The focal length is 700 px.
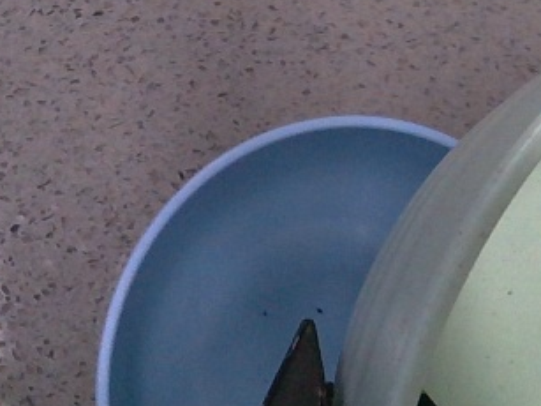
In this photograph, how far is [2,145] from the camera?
0.204 m

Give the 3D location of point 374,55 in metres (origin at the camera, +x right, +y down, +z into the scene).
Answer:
(0.035, -0.050, 0.235)

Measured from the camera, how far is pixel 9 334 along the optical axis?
197 millimetres

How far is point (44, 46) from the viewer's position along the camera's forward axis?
0.211 meters

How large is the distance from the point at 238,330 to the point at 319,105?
78 millimetres

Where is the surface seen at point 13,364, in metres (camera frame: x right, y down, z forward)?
(-0.072, 0.045, 0.196)

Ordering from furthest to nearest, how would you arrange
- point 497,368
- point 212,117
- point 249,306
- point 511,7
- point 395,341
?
point 511,7 > point 212,117 > point 249,306 > point 497,368 > point 395,341

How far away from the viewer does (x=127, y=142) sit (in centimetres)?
21.2

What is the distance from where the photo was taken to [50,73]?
21.0 cm

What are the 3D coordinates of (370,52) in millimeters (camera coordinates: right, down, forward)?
(34, -51, 235)

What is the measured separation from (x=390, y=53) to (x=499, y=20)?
4.5cm

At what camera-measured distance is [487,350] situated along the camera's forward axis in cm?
12.9

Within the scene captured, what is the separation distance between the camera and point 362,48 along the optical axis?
0.768ft

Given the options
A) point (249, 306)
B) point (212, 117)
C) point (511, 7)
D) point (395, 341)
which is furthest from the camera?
point (511, 7)

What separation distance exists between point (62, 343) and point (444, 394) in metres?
0.117

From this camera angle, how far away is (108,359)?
0.506 feet

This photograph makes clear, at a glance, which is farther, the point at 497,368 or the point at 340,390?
the point at 497,368

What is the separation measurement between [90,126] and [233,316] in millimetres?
72

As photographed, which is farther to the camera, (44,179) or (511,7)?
(511,7)

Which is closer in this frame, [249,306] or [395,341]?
[395,341]

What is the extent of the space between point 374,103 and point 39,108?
106 millimetres

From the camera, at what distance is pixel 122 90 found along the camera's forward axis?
0.702ft
